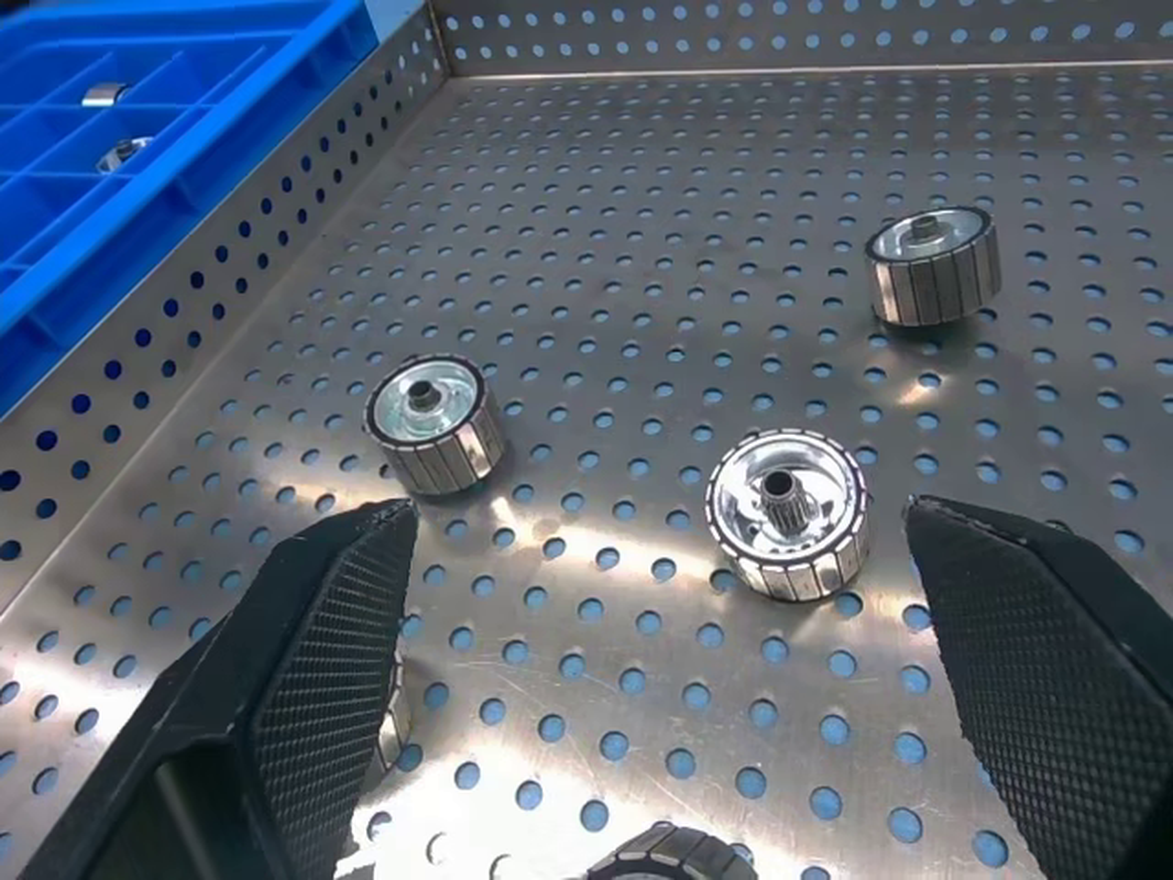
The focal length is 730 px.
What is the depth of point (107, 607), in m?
0.233
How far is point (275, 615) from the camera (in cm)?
6.7
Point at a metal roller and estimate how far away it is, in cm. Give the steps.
Position in the image: (935, 270)
Edge pixels: (926, 212), (942, 321)
Apparent size = sqrt((942 - 926)^2 + (321 - 212)^2) = 110 px
Real size: about 3.6 cm
Depth = focal length * real size / apparent size = 730 * 3.6 / 110 = 23.9 cm
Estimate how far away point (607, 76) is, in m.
0.414
